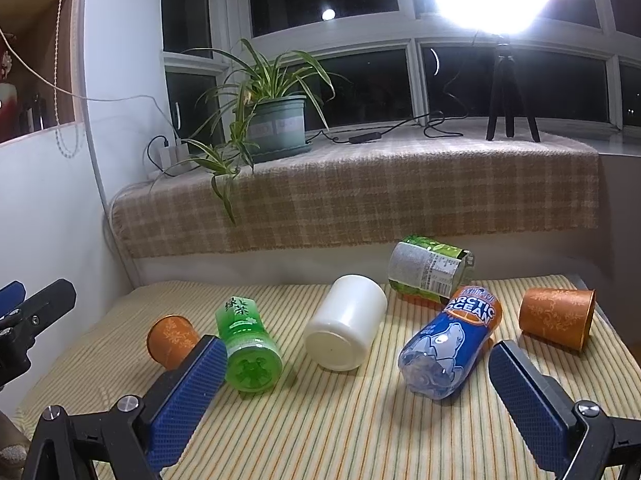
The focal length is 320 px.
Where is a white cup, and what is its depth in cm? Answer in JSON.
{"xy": [340, 334], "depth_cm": 30.6}
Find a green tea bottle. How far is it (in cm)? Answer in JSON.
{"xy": [254, 358], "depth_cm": 29.6}
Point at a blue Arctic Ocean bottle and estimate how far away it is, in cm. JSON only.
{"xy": [436, 360], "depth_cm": 25.5}
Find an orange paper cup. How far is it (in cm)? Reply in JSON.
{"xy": [557, 316], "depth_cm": 28.7}
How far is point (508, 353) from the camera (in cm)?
9.2
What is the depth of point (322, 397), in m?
0.300
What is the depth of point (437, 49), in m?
1.021
